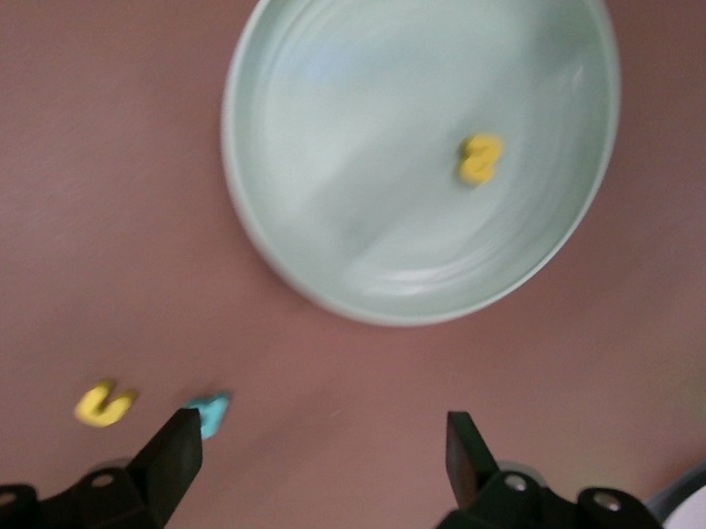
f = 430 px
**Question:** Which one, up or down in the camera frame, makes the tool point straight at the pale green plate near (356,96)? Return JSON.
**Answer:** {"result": "up"}

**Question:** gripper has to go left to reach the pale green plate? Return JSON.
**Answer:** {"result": false}

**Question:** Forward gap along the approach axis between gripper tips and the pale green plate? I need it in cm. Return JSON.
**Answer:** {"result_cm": 7.0}

